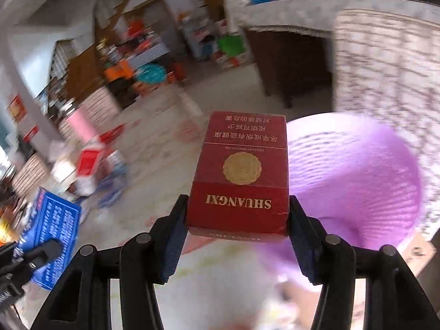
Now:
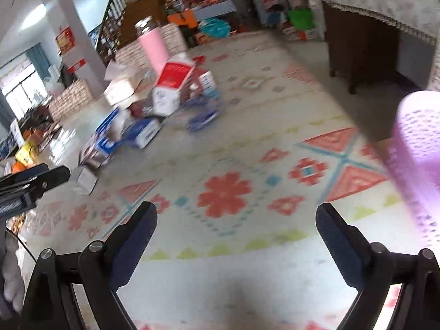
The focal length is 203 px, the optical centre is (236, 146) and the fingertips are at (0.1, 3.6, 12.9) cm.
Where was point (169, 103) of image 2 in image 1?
[89, 186]
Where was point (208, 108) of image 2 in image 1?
[114, 187]
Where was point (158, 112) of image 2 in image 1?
[85, 193]
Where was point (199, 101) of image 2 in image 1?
[107, 182]
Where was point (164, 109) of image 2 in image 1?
[88, 190]
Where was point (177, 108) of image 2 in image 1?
[95, 189]
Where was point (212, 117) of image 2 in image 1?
[118, 194]
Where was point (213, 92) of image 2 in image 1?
[121, 168]
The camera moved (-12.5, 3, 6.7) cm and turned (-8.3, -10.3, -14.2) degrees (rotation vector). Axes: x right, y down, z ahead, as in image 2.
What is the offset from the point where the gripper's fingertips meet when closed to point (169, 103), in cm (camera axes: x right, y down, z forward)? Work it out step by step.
Match in image 1: (89, 186)
Lens distortion: too large to triangulate
Depth ≈ 29.5 cm
Right of the camera ≈ -10.2 cm
Down from the camera ≈ -6.5 cm
Offset = (right, down, depth) - fingertips = (-10.2, -6.5, 29.5) - (0.1, 3.6, 12.9) = (-10.3, -10.1, 16.6) cm
Would closing now pinch that exact spot? no
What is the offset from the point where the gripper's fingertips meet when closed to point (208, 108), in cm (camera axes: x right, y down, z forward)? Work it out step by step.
Match in image 1: (114, 187)
Lens distortion: too large to triangulate
Depth ≈ 28.0 cm
Right of the camera = (x - centre x) · depth / focal length = (208 - 236) · 28.0 / 203 = -3.9 cm
Down from the camera = (y - centre y) · depth / focal length = (108 - 146) · 28.0 / 203 = -5.2 cm
Offset = (right, down, depth) - fingertips = (-3.9, -5.2, 28.0) - (0.1, 3.6, 12.9) = (-4.0, -8.8, 15.1) cm
Would closing now pinch that exact spot? no
